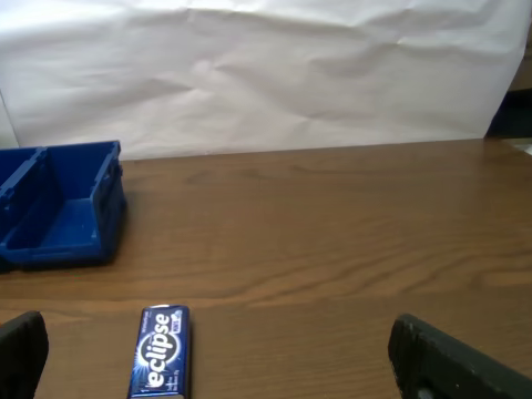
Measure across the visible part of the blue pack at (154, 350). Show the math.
Physical size ≈ 3.9 cm
Edges: (135, 350), (189, 352)
Size in the image = √((189 − 135)² + (352 − 350)²) = 54 px
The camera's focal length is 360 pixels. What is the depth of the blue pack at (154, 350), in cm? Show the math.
Depth = focal length × physical size / size in the image = 360 × 3.9 / 54 = 26.0 cm
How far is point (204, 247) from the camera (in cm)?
40.4
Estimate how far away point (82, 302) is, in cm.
33.9
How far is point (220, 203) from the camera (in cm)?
48.5
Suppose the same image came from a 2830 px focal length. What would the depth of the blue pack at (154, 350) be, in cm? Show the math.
Depth = focal length × physical size / size in the image = 2830 × 3.9 / 54 = 204.4 cm
